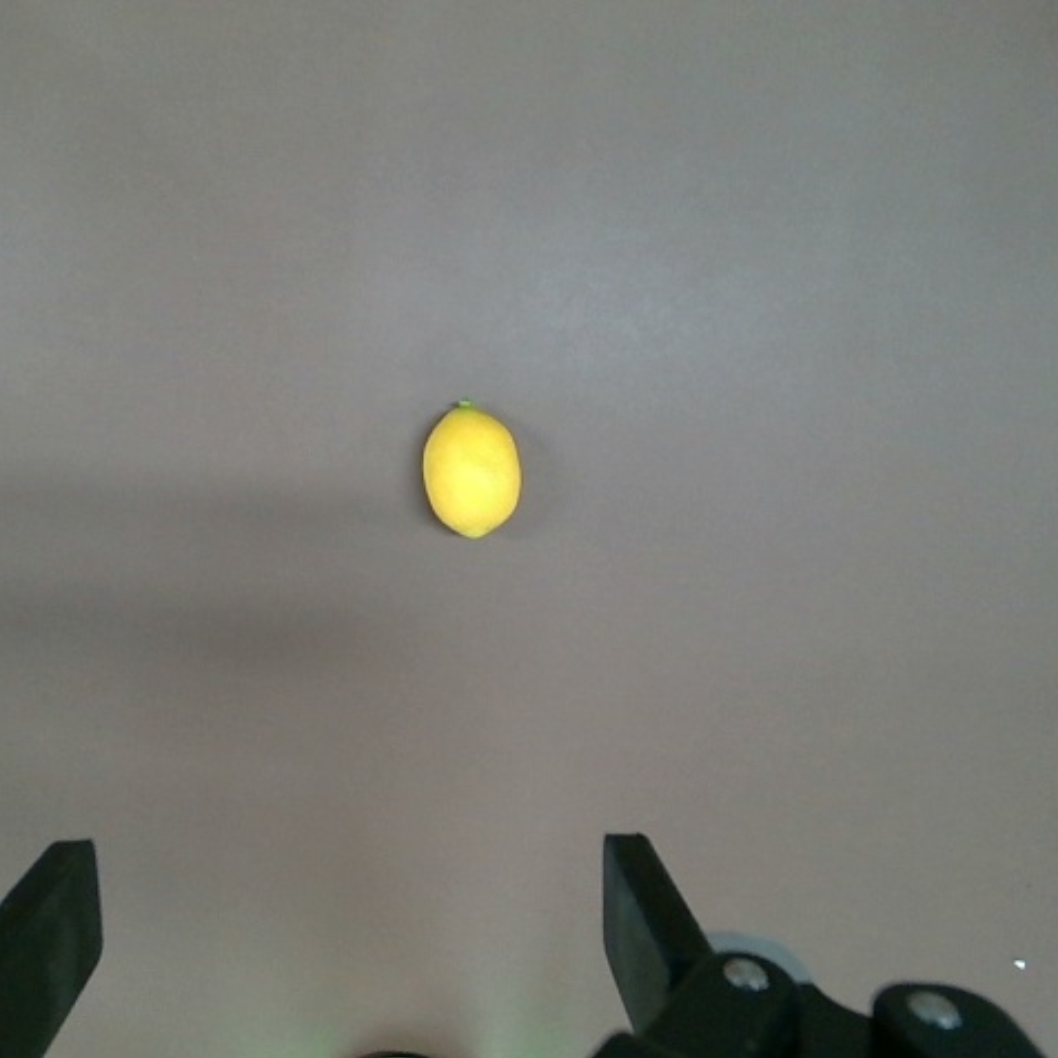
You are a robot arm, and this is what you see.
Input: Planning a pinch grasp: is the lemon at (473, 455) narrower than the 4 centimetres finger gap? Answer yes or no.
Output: no
